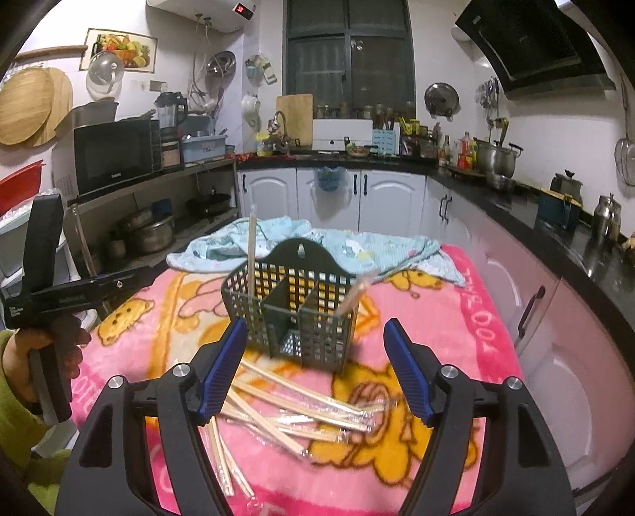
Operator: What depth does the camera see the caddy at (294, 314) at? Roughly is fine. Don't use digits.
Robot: twenty-eight centimetres
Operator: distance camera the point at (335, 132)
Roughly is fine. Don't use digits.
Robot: one hundred eighty centimetres
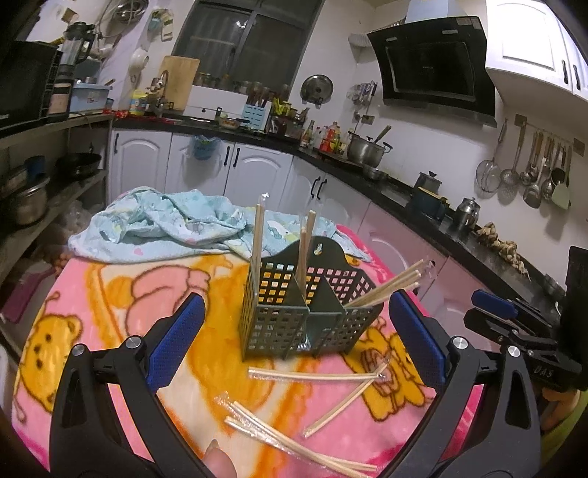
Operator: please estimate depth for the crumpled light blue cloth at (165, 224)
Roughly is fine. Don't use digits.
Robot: forty-two centimetres
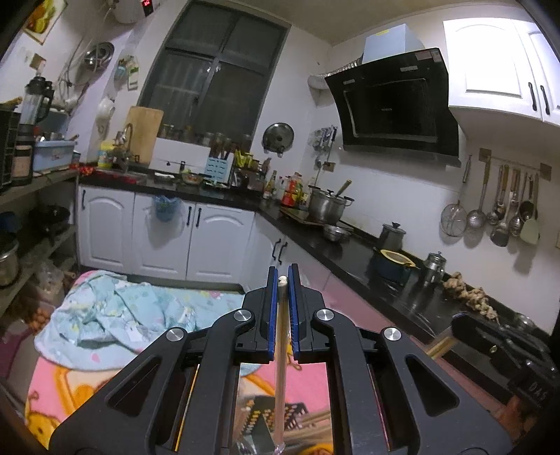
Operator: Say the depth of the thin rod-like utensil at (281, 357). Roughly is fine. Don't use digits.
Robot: eleven centimetres
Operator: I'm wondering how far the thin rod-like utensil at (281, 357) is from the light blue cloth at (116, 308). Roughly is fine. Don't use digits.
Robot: forty-eight centimetres
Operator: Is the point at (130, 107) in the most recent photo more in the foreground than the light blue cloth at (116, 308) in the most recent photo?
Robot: no
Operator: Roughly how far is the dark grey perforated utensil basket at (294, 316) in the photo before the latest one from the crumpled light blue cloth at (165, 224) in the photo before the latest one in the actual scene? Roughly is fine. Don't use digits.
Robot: thirty-four centimetres
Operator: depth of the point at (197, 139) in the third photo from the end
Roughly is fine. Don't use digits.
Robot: one hundred sixteen centimetres
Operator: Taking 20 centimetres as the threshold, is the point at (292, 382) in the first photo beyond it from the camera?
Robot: yes
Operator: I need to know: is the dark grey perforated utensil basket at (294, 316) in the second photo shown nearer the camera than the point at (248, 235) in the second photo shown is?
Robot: yes
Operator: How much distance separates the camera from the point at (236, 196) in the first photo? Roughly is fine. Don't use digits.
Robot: one hundred sixty centimetres
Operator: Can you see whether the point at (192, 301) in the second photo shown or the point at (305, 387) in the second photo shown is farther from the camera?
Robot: the point at (305, 387) in the second photo shown
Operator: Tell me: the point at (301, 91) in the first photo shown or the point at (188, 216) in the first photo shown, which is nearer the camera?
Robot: the point at (188, 216) in the first photo shown
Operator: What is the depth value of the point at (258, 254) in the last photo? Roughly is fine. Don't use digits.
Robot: one hundred thirty-seven centimetres
